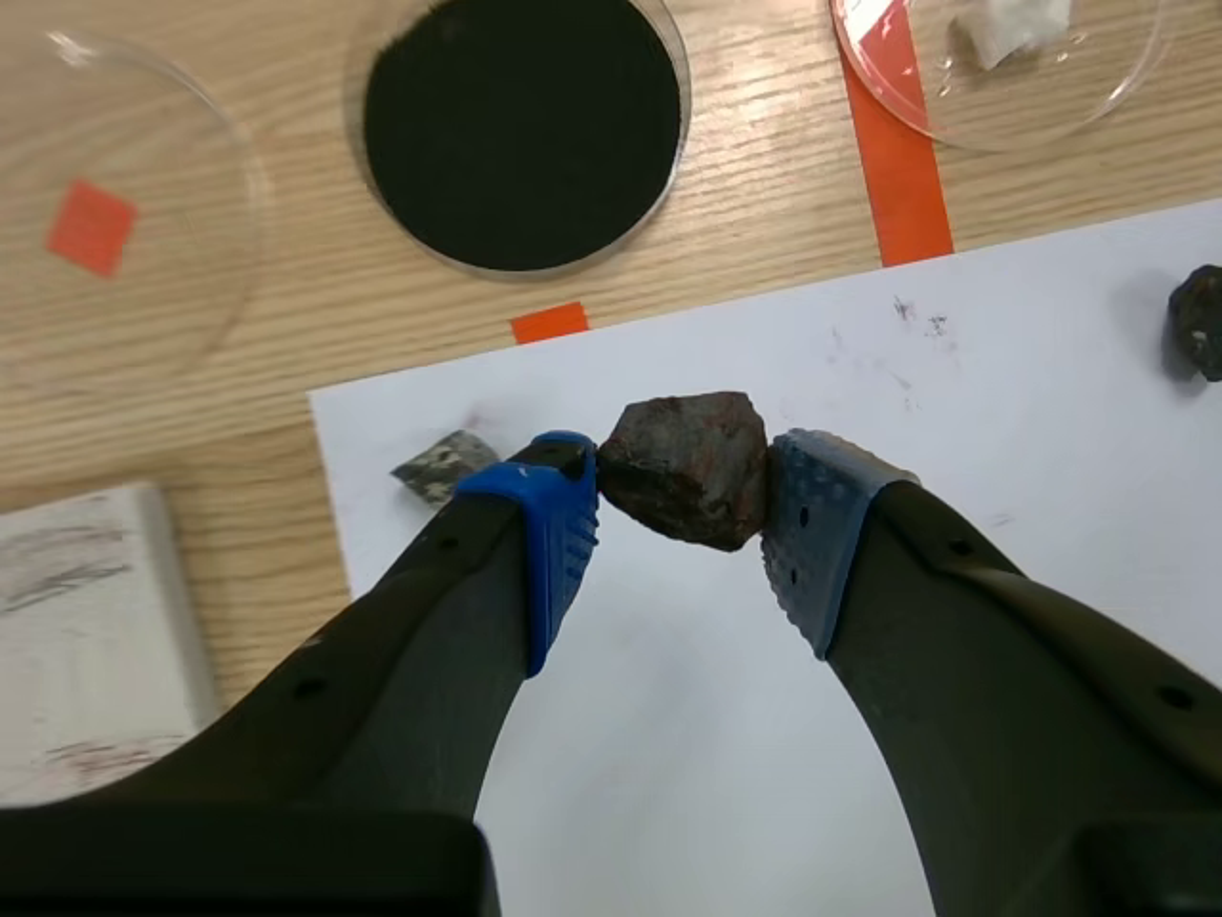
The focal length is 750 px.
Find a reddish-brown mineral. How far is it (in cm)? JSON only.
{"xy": [688, 469], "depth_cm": 13.2}
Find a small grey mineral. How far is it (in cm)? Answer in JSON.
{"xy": [449, 465], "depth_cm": 18.1}
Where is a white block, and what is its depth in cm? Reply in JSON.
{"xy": [86, 640], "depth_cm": 19.0}
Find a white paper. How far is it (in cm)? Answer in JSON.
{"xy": [993, 480], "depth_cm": 20.6}
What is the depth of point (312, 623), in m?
0.202
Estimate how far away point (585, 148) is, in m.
0.200
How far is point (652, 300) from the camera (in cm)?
20.4
